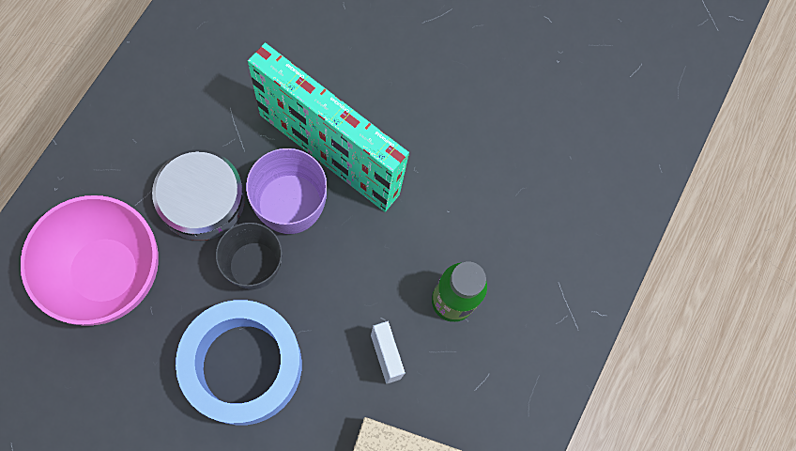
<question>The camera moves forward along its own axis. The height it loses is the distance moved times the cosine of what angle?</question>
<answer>about 16 deg</answer>
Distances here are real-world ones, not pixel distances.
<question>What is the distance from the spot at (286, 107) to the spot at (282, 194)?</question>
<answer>about 0.10 meters</answer>
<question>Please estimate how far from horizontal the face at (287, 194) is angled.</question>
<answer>about 0 deg</answer>
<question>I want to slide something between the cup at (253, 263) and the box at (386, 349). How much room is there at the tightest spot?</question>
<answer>about 0.10 meters</answer>
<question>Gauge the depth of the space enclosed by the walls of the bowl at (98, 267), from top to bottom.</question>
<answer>about 0.05 meters</answer>
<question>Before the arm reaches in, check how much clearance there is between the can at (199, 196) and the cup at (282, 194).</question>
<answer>about 0.01 meters</answer>
